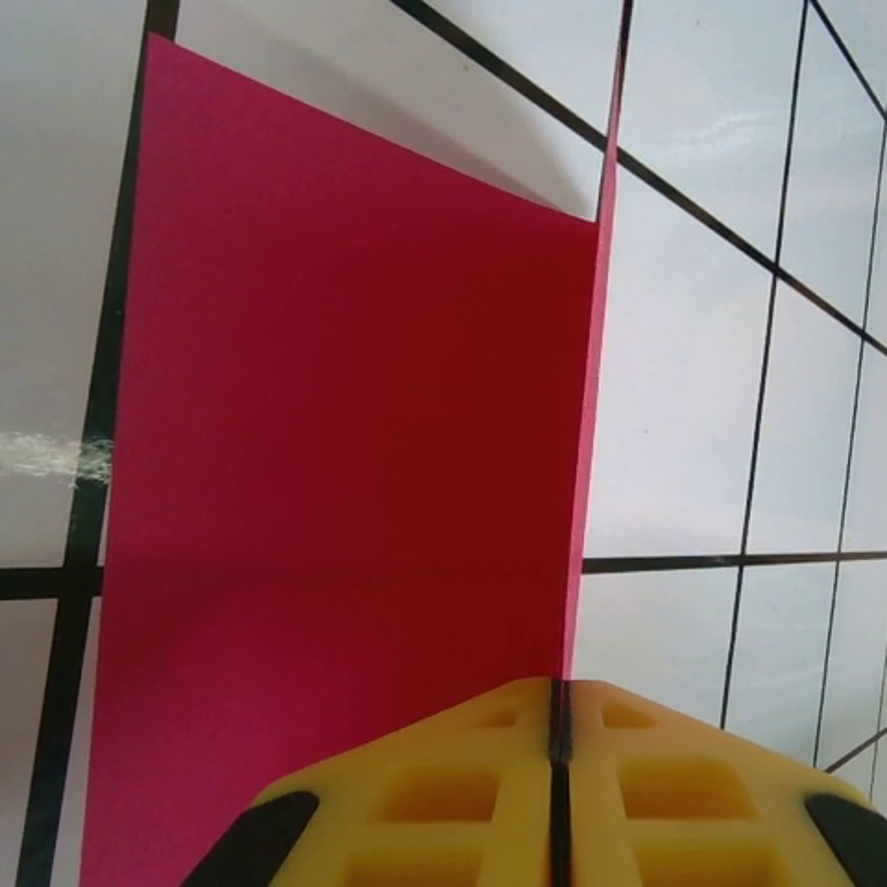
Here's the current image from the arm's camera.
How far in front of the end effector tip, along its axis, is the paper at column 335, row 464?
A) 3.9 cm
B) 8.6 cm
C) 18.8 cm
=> A)
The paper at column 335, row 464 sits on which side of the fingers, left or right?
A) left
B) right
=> A)
